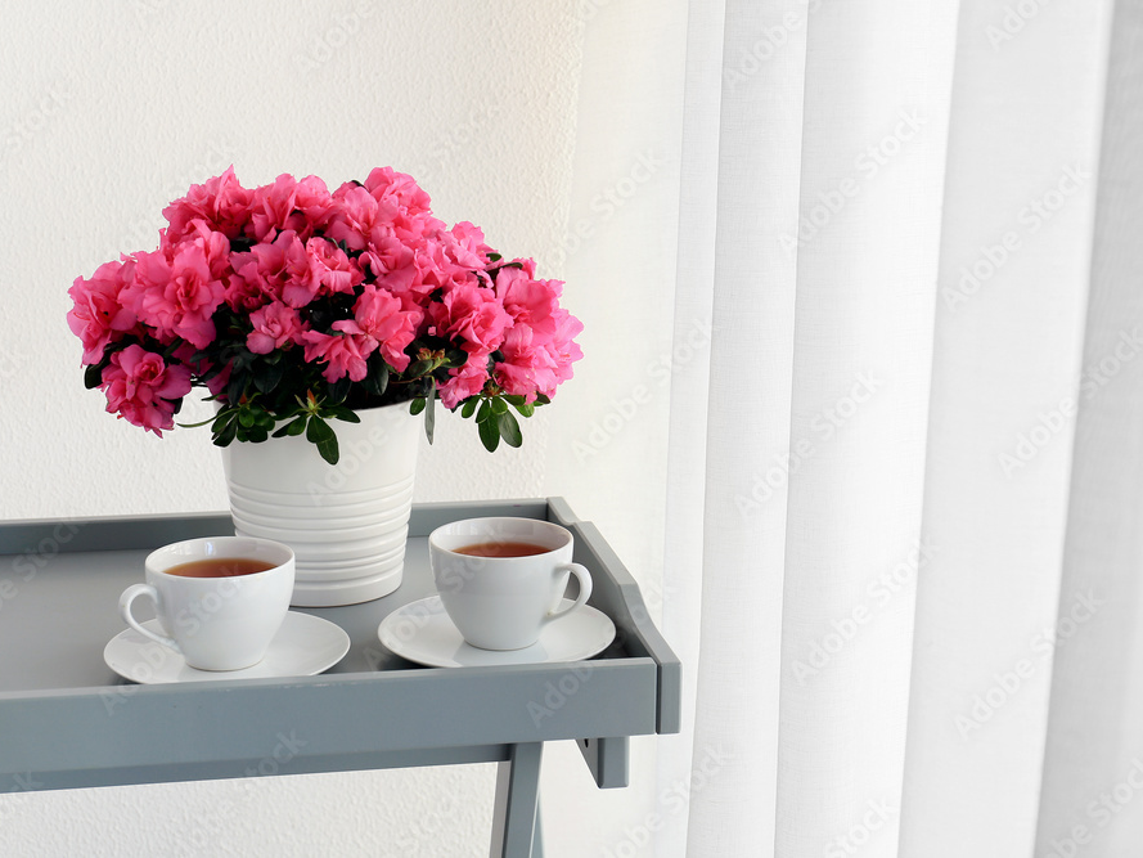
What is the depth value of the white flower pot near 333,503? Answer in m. 1.092
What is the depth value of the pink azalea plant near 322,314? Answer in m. 1.034
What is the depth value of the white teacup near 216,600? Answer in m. 0.958
